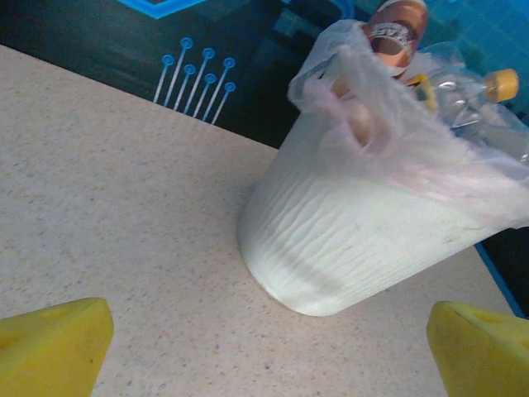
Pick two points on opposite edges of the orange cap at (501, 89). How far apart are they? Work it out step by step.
Real size ≈ 2.9 cm
Edges: (497, 71), (505, 100)
Apparent size = √((505 − 497)² + (100 − 71)²) = 30 px
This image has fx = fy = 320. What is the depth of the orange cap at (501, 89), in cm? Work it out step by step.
Depth = focal length × real size ÷ apparent size = 320 × 2.9 ÷ 30 = 30.9 cm
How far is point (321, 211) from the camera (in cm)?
32.4
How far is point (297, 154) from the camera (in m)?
0.347
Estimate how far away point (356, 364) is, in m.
0.432
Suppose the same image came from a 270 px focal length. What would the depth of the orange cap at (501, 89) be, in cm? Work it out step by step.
Depth = focal length × real size ÷ apparent size = 270 × 2.9 ÷ 30 = 26.1 cm
